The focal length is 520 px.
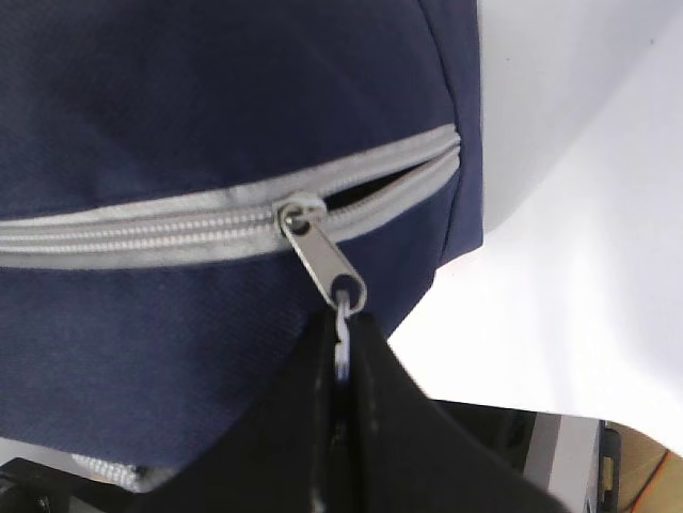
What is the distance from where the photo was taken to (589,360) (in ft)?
0.950

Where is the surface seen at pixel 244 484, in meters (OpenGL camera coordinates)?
(-0.011, -0.028, -0.060)

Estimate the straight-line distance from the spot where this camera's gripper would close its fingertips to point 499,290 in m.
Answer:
0.201

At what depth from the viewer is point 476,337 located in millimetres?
313

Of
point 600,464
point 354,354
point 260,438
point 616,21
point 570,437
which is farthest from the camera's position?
point 600,464

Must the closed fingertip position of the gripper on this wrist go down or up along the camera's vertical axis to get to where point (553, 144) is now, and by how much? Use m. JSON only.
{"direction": "up", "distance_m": 0.073}

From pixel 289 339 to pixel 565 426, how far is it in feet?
2.731

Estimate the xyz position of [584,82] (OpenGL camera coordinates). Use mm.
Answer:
(118, 76, -259)

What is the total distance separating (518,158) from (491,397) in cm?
14.4

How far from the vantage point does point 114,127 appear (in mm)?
113

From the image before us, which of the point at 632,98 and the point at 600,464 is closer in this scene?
the point at 632,98

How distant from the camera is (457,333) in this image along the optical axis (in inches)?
12.50

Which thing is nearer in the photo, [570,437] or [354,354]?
[354,354]

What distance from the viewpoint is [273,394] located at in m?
0.083

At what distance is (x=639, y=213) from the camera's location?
26.2 cm

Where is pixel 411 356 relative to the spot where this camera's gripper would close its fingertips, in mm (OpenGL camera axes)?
(44, -50, -213)

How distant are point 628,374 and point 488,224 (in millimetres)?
108

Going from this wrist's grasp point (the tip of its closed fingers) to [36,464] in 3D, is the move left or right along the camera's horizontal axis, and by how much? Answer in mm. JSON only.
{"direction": "left", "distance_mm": 356}

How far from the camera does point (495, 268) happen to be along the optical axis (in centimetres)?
29.9

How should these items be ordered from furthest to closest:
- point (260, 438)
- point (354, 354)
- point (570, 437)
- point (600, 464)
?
1. point (600, 464)
2. point (570, 437)
3. point (354, 354)
4. point (260, 438)

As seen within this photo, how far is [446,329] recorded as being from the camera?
1.049 ft

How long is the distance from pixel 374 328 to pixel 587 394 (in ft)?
0.782

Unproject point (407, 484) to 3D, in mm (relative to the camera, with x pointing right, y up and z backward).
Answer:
(7, -28, -60)

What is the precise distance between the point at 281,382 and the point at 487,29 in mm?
241

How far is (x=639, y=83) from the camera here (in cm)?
25.0

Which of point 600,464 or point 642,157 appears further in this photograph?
point 600,464
